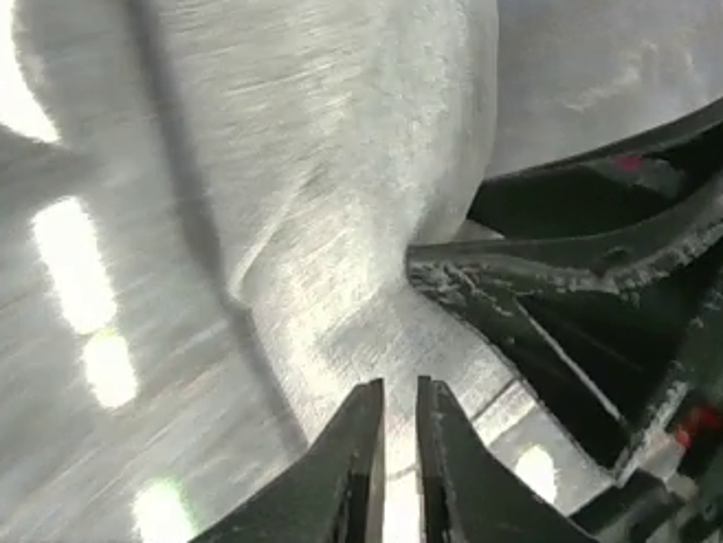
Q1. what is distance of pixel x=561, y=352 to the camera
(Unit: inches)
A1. Around 8.3 in.

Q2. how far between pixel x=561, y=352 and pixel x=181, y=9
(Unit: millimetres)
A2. Around 119 mm.

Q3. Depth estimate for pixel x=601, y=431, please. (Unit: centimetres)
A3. Around 21.1 cm.

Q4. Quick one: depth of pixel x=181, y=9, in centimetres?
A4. Around 19.0 cm.

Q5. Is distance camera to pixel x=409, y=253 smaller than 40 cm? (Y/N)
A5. Y.

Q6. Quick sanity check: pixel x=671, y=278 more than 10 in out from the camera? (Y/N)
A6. N.

